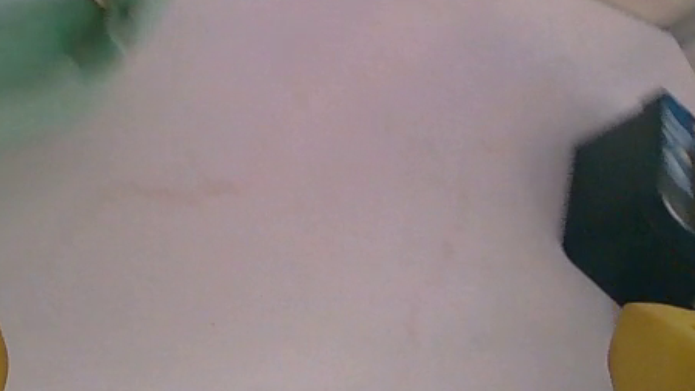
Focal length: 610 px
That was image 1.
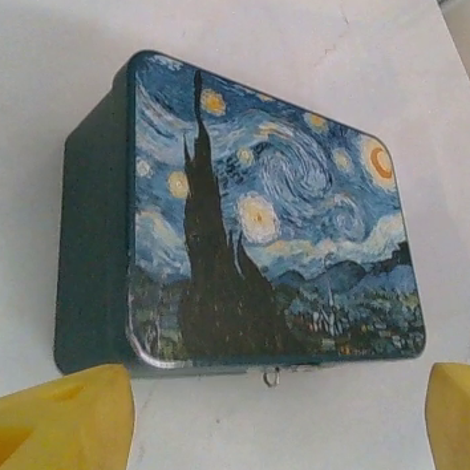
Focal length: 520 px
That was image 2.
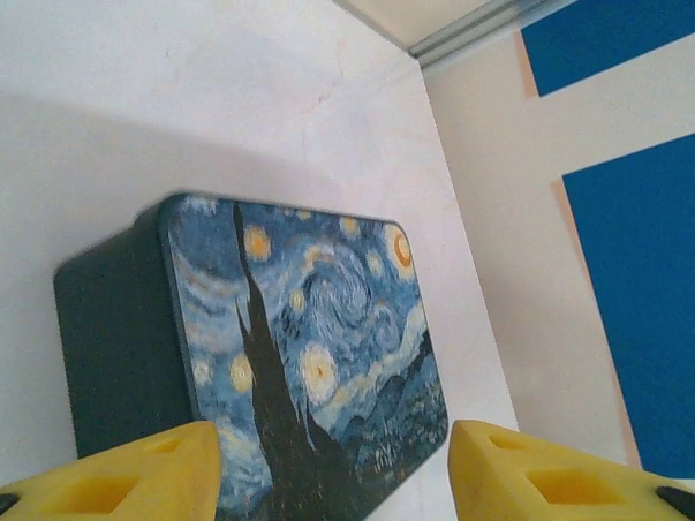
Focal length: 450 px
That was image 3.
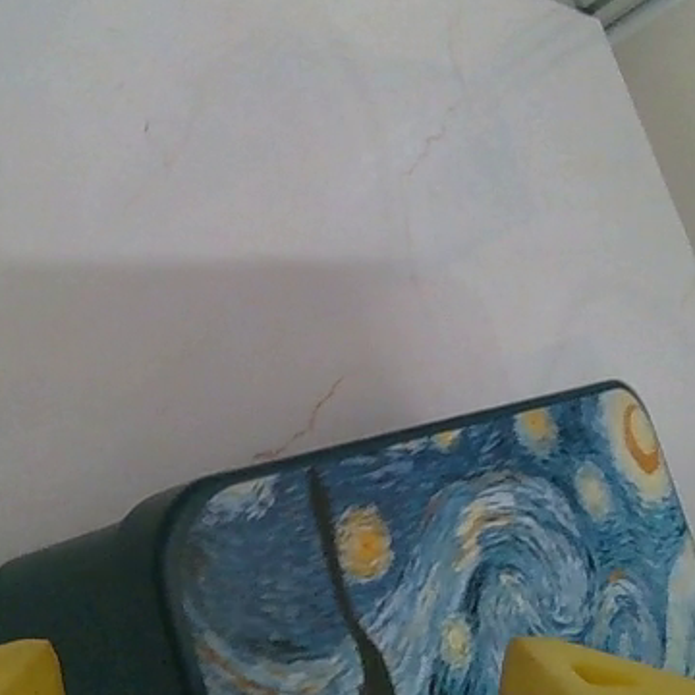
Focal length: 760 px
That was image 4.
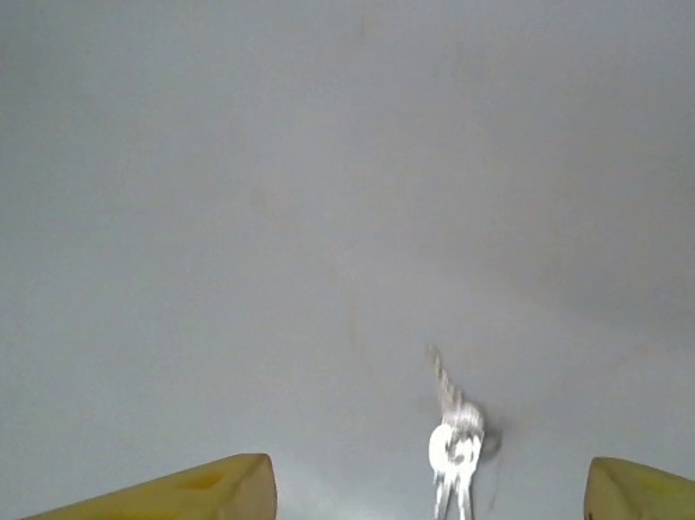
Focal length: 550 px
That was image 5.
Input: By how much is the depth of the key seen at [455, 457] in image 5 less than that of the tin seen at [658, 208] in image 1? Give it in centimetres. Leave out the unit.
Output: 14.2
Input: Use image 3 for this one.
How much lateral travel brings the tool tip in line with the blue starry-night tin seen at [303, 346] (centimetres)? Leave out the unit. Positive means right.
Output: -1.1
